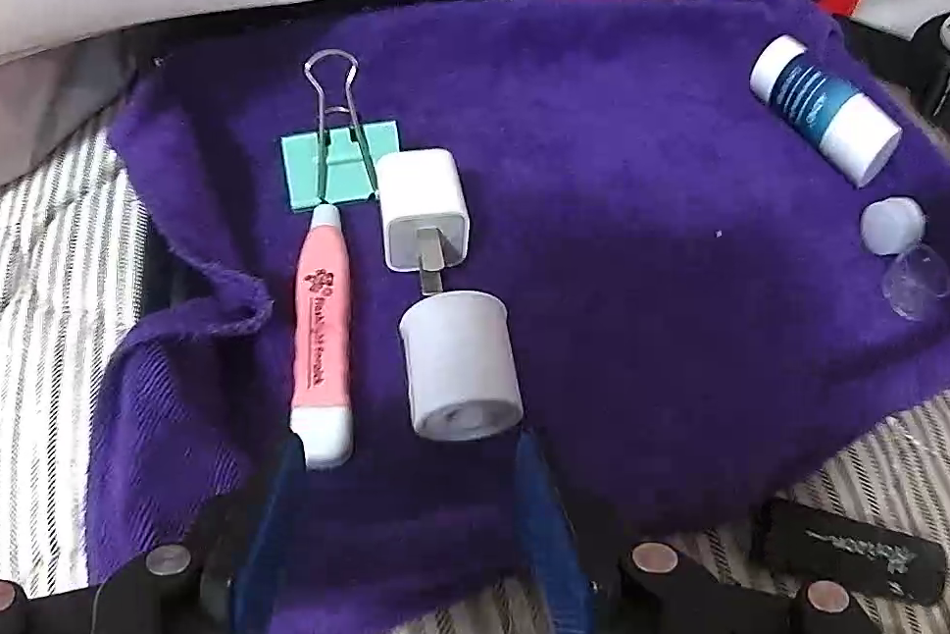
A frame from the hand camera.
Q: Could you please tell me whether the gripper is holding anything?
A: The gripper does not appear to be holding anything, as its jaws are open.
Q: More than 40 millimetres wide: is that true of the white cylinder seen at (460, 366)? Write 1 for yes and 0 for no.
A: 0
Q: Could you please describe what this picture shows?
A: A robot gripper is positioned over a purple cloth on striped fabric, with a green binder clip, a pink and white pen-like tool, a white plug adapter, a white cylinder and a few other small items around it.
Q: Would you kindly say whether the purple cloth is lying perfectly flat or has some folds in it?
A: The purple cloth has some folds, especially along its left side.
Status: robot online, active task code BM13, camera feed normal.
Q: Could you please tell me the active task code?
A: The active task code is BM13.
